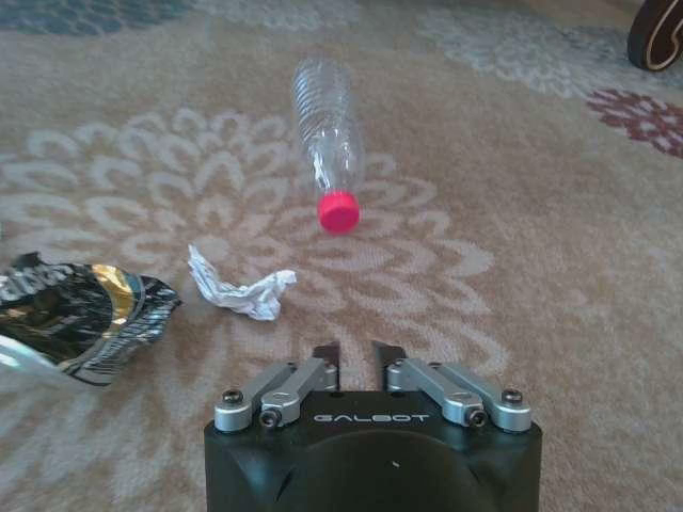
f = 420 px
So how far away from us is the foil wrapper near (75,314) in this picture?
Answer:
I'd say 22.9 centimetres.
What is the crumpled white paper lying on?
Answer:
the patterned carpet
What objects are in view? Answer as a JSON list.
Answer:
["plastic bottle", "crumpled white paper", "black and gold wrapper", "patterned carpet", "robot gripper"]
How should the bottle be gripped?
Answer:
Gently, so it isn't crushed
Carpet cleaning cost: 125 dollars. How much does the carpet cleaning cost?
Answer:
The carpet cleaning costs 125 dollars.
